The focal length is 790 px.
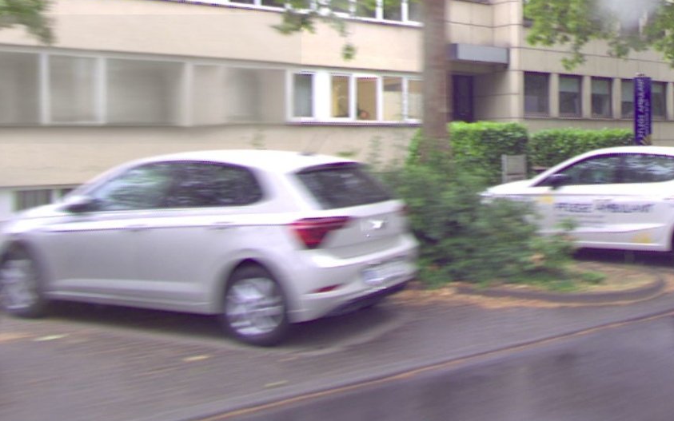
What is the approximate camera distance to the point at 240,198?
6.60 meters

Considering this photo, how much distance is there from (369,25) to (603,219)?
1370cm

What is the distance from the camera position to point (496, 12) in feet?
80.1

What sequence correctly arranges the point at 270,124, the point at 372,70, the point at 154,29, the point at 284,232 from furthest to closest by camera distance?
the point at 372,70 > the point at 270,124 > the point at 154,29 > the point at 284,232

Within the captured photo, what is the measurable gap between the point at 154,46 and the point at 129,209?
12881 mm

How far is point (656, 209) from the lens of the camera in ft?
30.1

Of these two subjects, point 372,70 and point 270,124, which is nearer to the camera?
point 270,124

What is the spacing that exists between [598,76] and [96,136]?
1618cm

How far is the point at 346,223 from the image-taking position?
6.33 meters

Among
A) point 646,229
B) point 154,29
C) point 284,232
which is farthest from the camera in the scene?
point 154,29

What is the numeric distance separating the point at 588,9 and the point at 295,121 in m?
8.98

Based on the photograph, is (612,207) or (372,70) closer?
(612,207)

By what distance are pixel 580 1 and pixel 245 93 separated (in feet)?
29.9

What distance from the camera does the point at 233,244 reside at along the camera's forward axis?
645 centimetres

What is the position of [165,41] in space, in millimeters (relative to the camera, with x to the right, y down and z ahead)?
(-3943, -3816, 19303)

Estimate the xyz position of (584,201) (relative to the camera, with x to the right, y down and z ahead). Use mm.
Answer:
(3096, -76, 9696)

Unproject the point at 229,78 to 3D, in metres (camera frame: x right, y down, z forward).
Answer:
(-2.62, -3.16, 20.32)

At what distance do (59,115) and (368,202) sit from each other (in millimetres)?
13385

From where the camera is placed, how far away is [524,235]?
28.2 feet

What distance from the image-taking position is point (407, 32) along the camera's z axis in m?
22.6

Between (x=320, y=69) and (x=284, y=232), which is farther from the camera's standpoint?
(x=320, y=69)

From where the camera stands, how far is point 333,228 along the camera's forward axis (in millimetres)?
6261

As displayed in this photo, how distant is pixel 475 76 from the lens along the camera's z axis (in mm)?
25427
